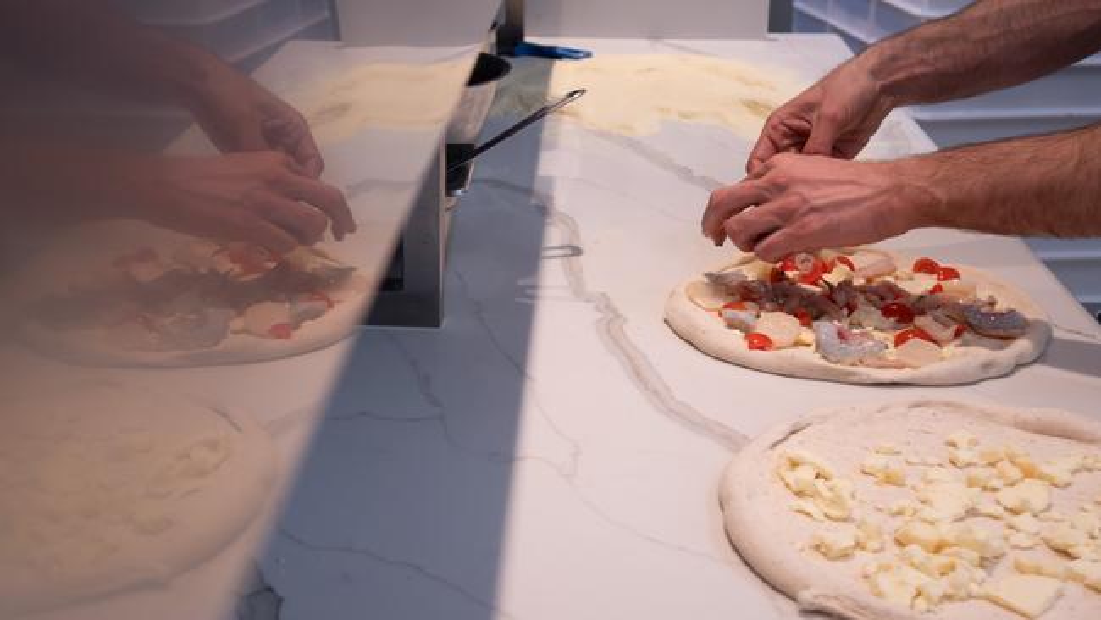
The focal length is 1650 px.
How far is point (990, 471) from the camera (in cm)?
112.5
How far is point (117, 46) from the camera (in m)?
0.683
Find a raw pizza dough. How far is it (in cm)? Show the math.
Position in the image: (829, 371)
Opposite edges: (666, 321), (1045, 344)
Span in pixels = √((1045 - 666)² + (344 - 321)²) = 380 px
Physical span ≈ 29.3 cm
Distance from the camera = focal length × physical span / span in pixels = 1650 × 29.3 / 380 = 127.2 cm
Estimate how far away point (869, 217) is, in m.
1.296
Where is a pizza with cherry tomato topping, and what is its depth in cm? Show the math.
Position in the image: (859, 319)
Opposite edges: (666, 305), (1049, 329)
Span in pixels = √((1049 - 666)² + (329 - 305)²) = 384 px
Physical span ≈ 30.7 cm
Distance from the camera = focal length × physical span / span in pixels = 1650 × 30.7 / 384 = 131.9 cm
